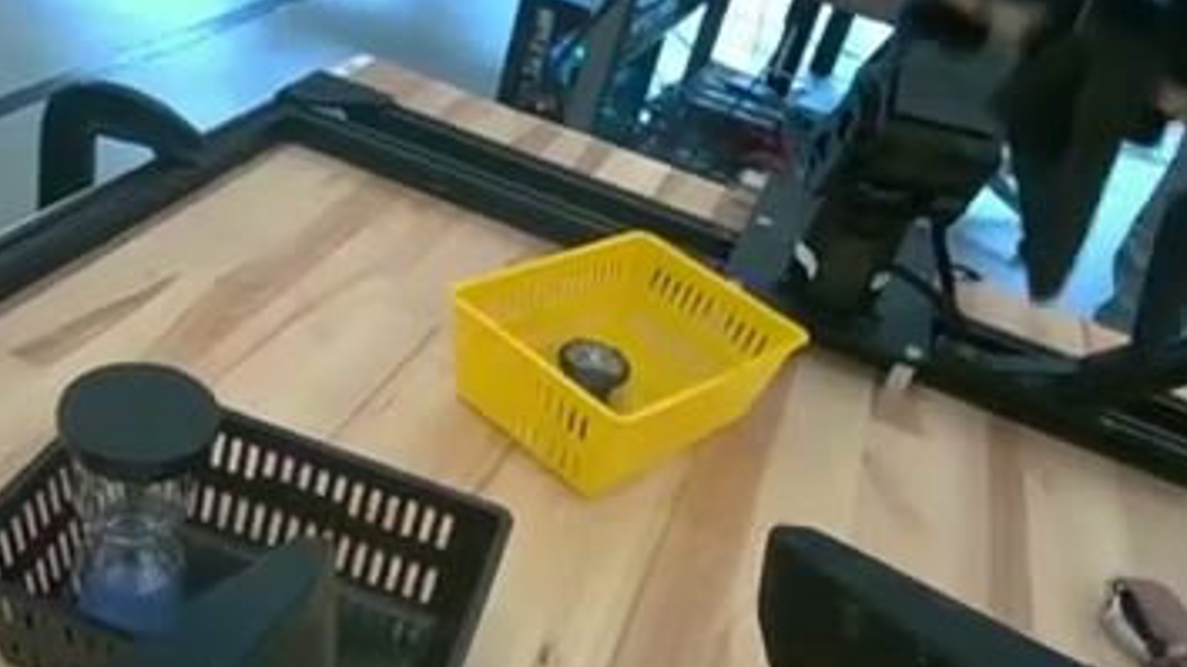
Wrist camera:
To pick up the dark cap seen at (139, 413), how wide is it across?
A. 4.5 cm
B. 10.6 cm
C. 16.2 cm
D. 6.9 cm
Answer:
A
